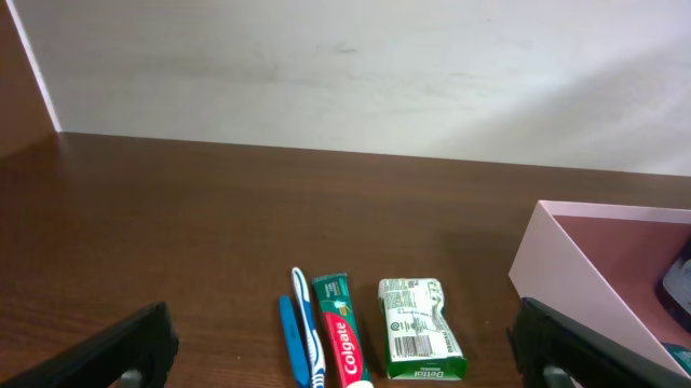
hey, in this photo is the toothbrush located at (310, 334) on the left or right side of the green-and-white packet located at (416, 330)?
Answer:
left
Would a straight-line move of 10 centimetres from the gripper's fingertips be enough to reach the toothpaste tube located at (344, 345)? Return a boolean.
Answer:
false
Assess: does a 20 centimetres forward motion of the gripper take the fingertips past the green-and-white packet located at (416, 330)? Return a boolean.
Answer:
true
